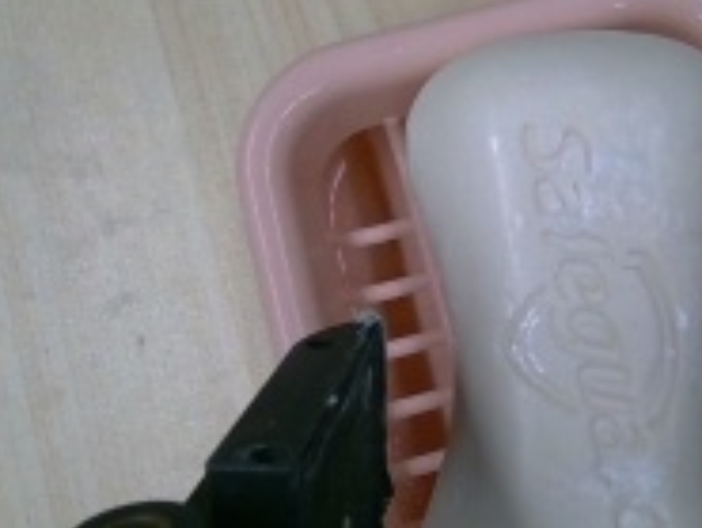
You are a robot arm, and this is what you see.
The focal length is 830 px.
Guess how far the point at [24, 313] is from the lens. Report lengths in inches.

roughly 7 inches

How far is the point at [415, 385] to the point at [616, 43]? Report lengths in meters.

roughly 0.06 meters

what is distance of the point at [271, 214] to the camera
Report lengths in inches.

roughly 5 inches

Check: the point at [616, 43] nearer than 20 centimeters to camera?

yes

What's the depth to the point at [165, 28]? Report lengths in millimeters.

roughly 174 millimeters

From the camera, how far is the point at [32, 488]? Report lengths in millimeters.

roughly 162 millimeters

